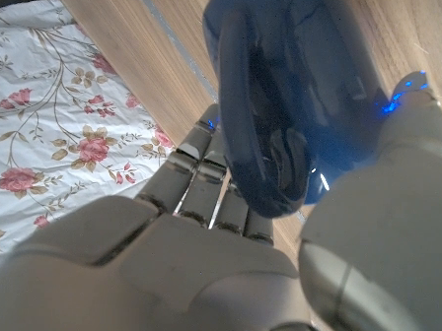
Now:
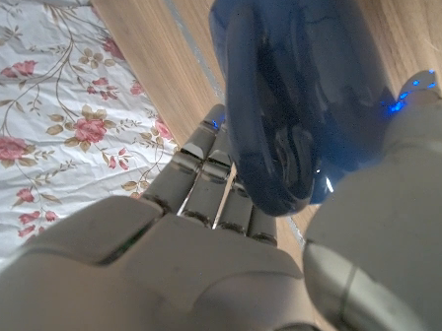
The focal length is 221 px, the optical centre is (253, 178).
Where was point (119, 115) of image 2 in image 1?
[119, 131]
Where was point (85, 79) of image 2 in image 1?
[80, 99]
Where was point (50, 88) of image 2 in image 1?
[49, 113]
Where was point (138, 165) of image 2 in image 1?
[144, 176]
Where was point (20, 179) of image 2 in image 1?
[34, 208]
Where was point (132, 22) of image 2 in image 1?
[121, 37]
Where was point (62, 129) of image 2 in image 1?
[67, 153]
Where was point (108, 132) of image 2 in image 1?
[110, 149]
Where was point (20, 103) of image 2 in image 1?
[22, 134]
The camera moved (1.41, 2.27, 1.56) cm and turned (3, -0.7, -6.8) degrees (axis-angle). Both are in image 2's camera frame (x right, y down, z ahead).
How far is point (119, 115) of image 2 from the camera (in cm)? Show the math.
In image 1: (119, 131)
Lens distortion: small, but non-square pixels can throw off triangulation
Depth by eye ~ 50.7 cm
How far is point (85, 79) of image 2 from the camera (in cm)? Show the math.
In image 1: (80, 99)
Lens distortion: small, but non-square pixels can throw off triangulation
Depth by eye ~ 48.3 cm
